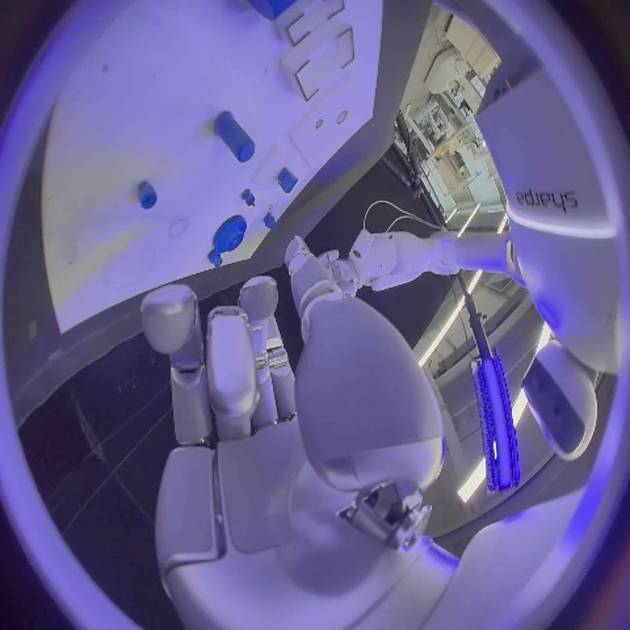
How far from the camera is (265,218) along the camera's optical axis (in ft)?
1.052

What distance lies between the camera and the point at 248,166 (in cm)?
17.9

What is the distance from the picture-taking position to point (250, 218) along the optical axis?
0.285 m

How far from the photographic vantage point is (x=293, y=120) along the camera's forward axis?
16.2 centimetres

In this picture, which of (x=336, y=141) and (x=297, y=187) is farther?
(x=297, y=187)

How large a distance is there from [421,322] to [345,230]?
0.818 m

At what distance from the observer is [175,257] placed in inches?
7.58

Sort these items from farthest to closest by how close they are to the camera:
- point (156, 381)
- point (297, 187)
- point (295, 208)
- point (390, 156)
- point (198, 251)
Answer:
point (390, 156) > point (156, 381) > point (295, 208) > point (297, 187) > point (198, 251)

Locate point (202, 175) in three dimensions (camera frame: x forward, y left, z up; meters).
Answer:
(0.125, 0.098, 0.103)

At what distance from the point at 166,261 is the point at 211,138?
0.475ft

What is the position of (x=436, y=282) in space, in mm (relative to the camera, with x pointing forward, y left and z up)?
(1131, -966, 196)

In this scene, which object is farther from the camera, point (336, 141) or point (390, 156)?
point (390, 156)

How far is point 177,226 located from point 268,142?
0.131 m

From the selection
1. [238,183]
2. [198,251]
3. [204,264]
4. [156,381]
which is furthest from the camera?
[156,381]

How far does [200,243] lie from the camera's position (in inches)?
8.68

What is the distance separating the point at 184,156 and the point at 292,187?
0.560ft

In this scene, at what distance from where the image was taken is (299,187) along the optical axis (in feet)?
1.074

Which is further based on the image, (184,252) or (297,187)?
(297,187)

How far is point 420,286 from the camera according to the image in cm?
113.1

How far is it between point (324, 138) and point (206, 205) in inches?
7.81

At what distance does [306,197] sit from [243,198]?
22.8 cm

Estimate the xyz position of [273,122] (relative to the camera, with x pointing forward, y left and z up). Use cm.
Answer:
(14.6, 3.8, 16.7)

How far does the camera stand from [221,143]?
11.3 cm
